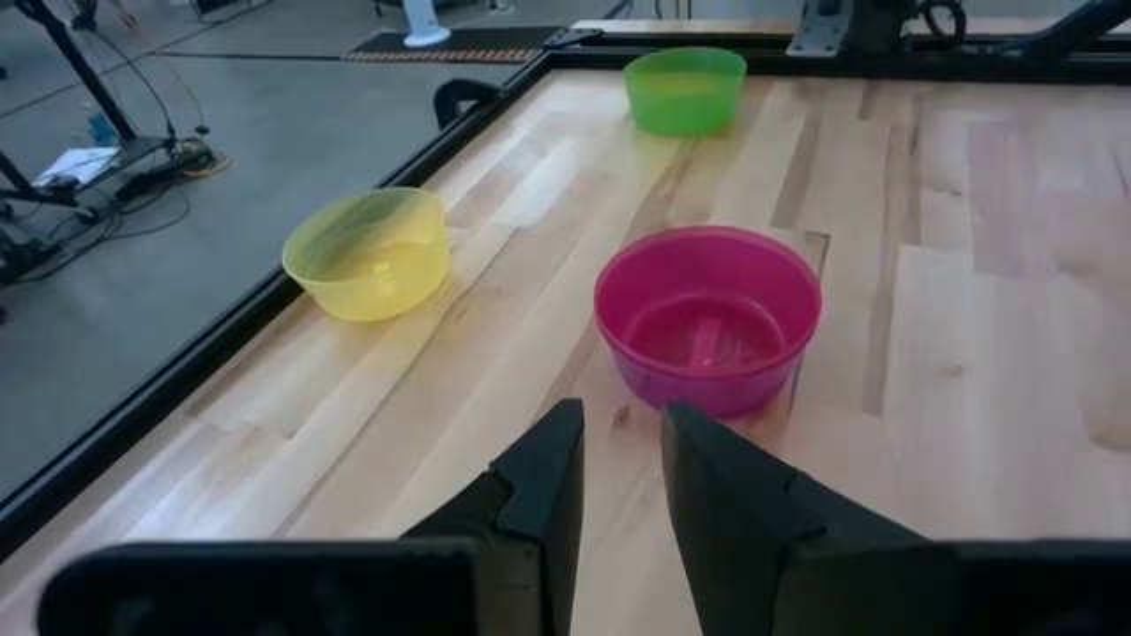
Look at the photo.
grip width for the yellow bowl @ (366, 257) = 11.2 centimeters
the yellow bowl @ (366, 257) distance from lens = 46.7 centimeters
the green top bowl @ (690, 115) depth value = 54.5 centimeters
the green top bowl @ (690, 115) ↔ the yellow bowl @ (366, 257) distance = 32.5 centimeters
